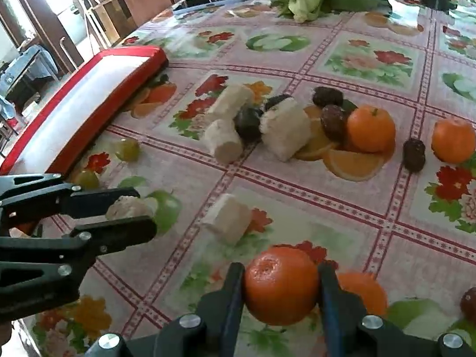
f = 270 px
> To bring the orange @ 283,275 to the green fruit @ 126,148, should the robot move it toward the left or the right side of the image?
left
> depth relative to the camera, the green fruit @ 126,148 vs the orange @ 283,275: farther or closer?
farther
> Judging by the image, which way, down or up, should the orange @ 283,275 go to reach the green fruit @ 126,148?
up
